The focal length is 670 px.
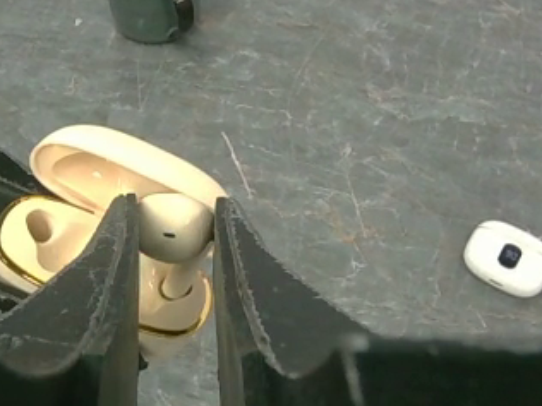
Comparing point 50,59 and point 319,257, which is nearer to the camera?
point 319,257

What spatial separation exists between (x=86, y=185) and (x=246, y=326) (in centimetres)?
9.0

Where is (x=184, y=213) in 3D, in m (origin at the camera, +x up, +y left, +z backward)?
(-0.002, 0.019, -0.149)

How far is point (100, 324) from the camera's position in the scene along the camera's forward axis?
82 mm

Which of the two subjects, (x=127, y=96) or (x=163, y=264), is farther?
(x=127, y=96)

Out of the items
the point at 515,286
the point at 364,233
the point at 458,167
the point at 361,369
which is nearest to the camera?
the point at 361,369

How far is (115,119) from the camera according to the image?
557mm

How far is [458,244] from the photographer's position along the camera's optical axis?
19.83 inches

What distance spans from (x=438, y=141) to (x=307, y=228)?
13.5 cm

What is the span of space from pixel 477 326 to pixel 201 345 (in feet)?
0.596

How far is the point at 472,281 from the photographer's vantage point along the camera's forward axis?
487 millimetres

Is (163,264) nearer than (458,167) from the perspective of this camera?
Yes

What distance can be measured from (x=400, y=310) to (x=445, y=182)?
4.55 inches

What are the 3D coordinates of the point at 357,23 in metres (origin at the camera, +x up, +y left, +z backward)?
(0.170, -0.081, -0.630)

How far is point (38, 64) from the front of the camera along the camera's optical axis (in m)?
0.590

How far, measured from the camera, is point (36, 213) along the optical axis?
0.161 metres

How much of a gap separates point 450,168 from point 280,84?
6.15 inches

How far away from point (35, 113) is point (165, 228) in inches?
17.89

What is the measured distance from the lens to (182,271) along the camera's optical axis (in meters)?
0.159

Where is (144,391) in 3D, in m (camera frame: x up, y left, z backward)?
(-0.119, 0.081, -0.435)

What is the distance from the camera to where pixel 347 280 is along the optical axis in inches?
19.07

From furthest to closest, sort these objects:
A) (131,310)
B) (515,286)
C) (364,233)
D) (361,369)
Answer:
(364,233) > (515,286) > (131,310) > (361,369)

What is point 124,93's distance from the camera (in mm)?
574
